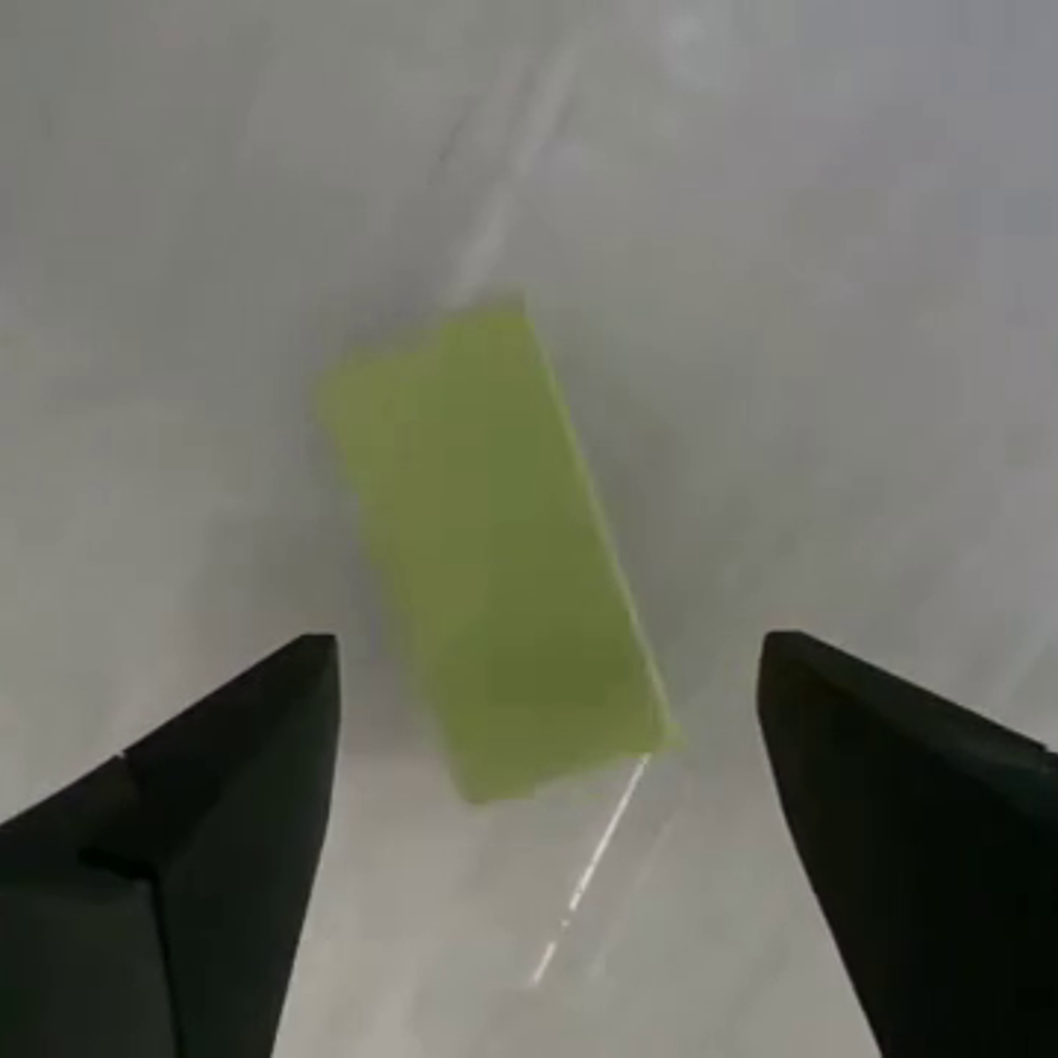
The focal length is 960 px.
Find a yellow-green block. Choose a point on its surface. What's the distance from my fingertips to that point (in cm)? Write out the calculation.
Where the fingertips would meet: pixel (573, 685), depth ≈ 10.9 cm
Yellow-green block: pixel (495, 551), depth ≈ 12.1 cm
Forward = object depth - fingertip depth = 12.1 - 10.9 = 1.2 cm
Right of the fingertips ≈ -0.9 cm
Down from the fingertips ≈ -1.5 cm
Total distance = √(forward² + right² + down²) = √(1.2² + (-0.9)² + (-1.5)²) = 2.1 cm
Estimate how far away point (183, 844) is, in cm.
6.3
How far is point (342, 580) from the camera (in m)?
0.14
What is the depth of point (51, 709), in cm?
14.2
